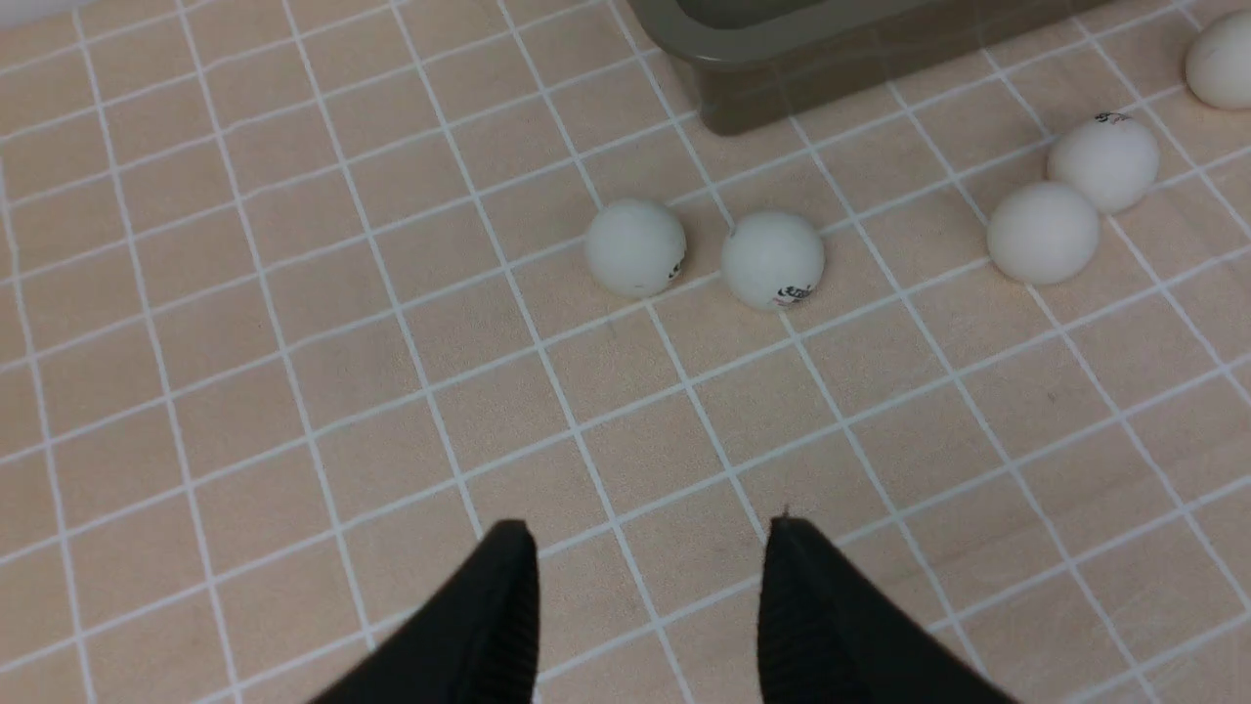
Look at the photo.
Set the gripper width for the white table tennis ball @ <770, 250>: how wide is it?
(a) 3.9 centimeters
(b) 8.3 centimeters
a
